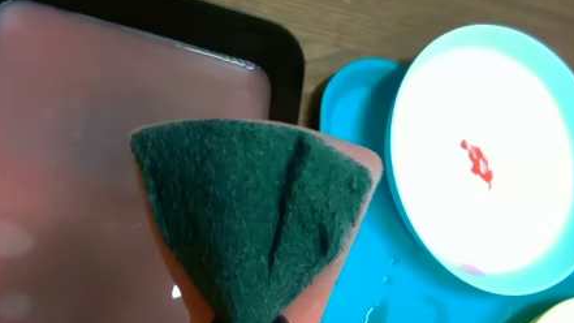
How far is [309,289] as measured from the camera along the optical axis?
88mm

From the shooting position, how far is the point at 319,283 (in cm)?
9.0

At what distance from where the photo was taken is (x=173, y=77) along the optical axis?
262 mm

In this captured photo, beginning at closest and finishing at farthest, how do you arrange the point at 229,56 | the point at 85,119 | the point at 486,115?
the point at 85,119, the point at 229,56, the point at 486,115

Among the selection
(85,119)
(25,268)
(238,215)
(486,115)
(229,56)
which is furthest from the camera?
(486,115)

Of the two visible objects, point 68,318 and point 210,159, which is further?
point 68,318

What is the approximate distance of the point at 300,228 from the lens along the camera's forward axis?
89 millimetres

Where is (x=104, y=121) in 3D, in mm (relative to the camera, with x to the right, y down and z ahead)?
(-106, -23, 239)

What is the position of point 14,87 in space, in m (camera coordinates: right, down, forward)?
(-0.152, -0.041, 0.225)

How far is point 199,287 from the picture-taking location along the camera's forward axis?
83 millimetres

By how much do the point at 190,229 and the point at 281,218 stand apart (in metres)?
0.02

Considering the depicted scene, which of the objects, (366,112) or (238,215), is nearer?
(238,215)

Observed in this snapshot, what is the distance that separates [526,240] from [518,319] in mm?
57

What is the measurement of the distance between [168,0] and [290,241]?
7.85 inches

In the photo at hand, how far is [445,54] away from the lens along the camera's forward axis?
30.9 cm

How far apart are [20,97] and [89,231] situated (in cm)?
8.5

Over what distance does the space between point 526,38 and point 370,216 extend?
0.18m

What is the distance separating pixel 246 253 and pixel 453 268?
0.23 metres

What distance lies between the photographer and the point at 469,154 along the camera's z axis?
31.5cm

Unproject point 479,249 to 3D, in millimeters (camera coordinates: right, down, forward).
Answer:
(134, 62, 305)

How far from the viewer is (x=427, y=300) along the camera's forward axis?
0.28m

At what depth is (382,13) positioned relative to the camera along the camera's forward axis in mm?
343

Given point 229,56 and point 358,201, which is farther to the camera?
point 229,56
